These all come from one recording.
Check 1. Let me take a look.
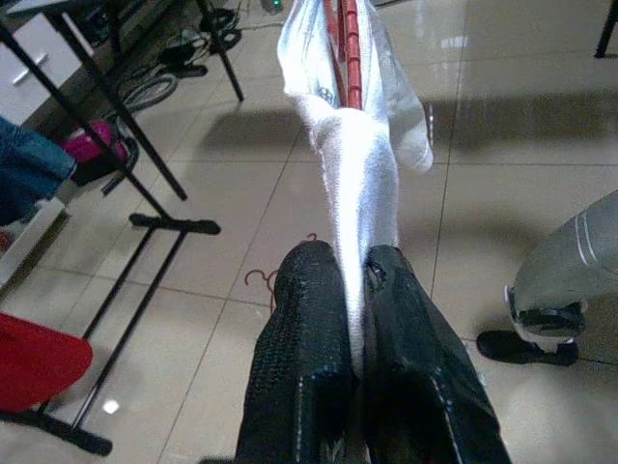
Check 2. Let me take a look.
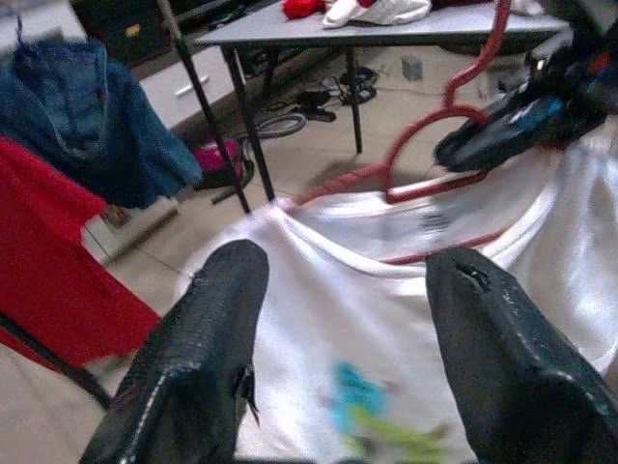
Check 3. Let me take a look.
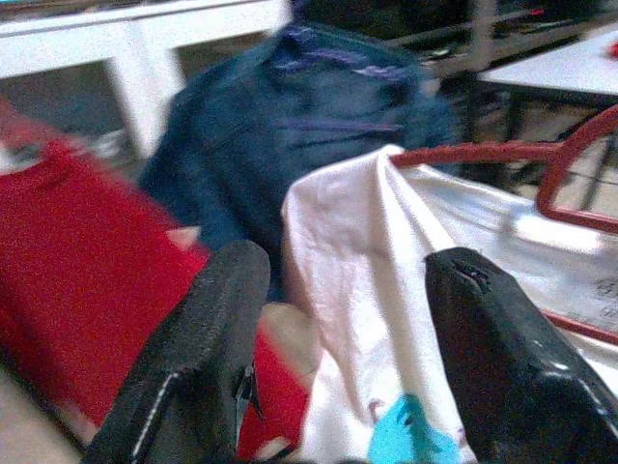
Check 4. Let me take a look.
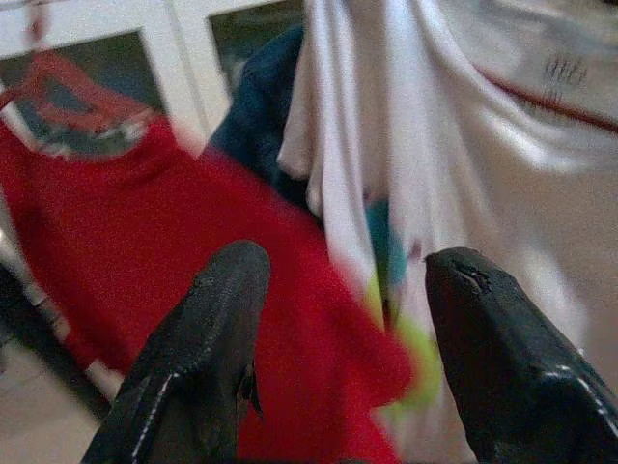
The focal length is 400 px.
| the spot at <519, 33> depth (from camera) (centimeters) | 23.8 |
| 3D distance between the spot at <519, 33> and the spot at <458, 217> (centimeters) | 12.3 |
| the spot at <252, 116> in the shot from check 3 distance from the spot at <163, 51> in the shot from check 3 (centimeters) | 49.9 |
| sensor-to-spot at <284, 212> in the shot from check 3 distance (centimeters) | 39.3 |
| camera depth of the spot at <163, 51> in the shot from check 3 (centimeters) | 77.4 |
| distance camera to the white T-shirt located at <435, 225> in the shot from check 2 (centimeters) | 27.0 |
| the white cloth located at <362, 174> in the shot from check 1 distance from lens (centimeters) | 8.5 |
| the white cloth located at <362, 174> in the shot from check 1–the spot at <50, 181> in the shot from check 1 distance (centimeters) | 92.3 |
